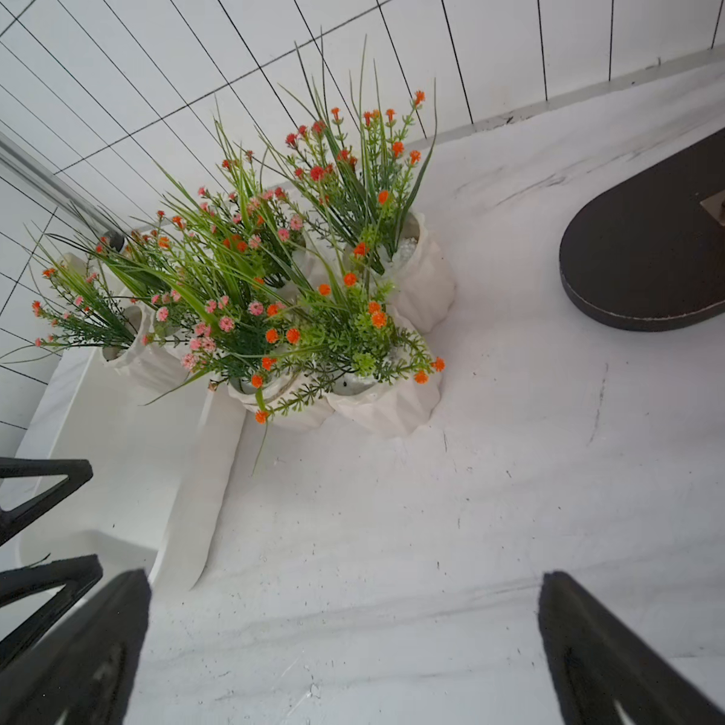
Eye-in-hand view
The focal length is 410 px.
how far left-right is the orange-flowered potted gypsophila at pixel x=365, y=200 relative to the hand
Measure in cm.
Right by 1.4 centimetres.
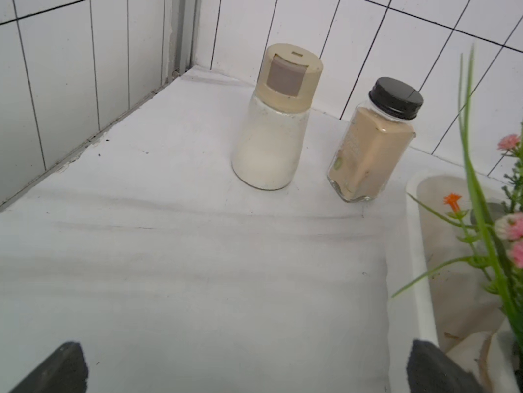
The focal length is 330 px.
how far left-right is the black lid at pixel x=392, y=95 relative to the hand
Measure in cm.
Right by 11.9 centimetres.
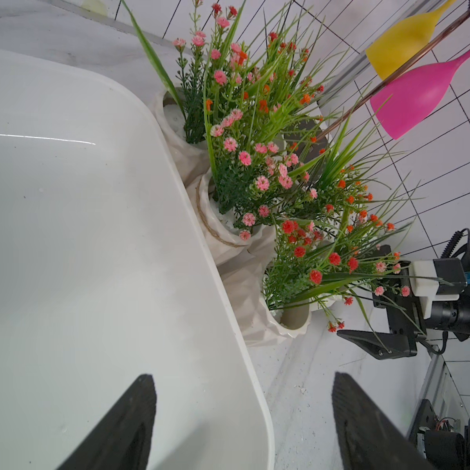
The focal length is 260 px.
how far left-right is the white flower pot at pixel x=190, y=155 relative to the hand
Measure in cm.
Left by 4.6 centimetres.
